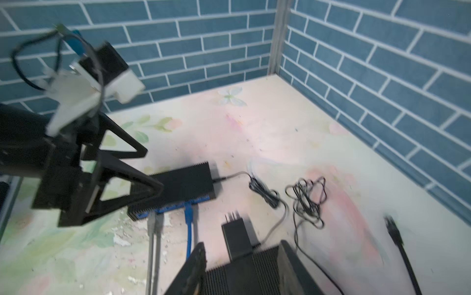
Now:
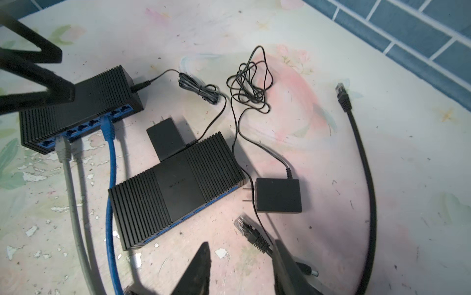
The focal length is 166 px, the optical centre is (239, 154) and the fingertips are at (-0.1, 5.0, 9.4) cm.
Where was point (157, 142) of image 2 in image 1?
[229, 240]
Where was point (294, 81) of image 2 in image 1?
[344, 201]
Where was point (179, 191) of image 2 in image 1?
out of view
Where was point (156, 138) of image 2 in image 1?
[229, 235]
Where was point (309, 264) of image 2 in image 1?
out of view
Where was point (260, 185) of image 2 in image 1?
out of view
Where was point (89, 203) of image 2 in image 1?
[159, 282]
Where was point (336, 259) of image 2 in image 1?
out of view
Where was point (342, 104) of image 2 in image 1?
[393, 237]
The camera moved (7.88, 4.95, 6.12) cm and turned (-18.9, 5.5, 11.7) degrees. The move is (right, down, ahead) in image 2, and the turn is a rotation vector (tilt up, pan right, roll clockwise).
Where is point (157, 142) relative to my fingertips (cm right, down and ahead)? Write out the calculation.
Match in image 1: (229, 240)
Lens distortion: small
Without the rotation = (229, 240) rotated by (18.9, -5.5, -11.7) degrees = (225, 181)
Parallax in x = 225 − 157 = 68 px
Pixels from centre = 225 − 239 = -14 px
Depth = (focal length × move right − pixels from centre × move ahead) ÷ parallax = (166 × 7.88 − (-14) × 6.12) ÷ 68 = (1308.08 − (-85.68)) ÷ 68 = 1393.76 ÷ 68 = 20.5 cm
Right of the camera ≈ -10.2 cm
Down from the camera ≈ -1.3 cm
Offset = (right, down, depth) − fingertips = (-10.2, -1.3, 20.5) − (-0.1, 5.0, 9.4) = (-10.1, -6.3, 11.1) cm
Is that point where the fingertips would close? no
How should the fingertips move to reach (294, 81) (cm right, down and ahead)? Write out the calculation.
Match in image 1: (344, 201)
Lens distortion: small, but non-square pixels can throw off triangulation
Depth ≈ 27.6 cm
Right of the camera ≈ 9.1 cm
Down from the camera ≈ -11.4 cm
Offset = (right, down, depth) − fingertips = (9.1, -11.4, 27.6) − (-0.1, 5.0, 9.4) = (9.2, -16.4, 18.2) cm
Is that point where the fingertips would close? no
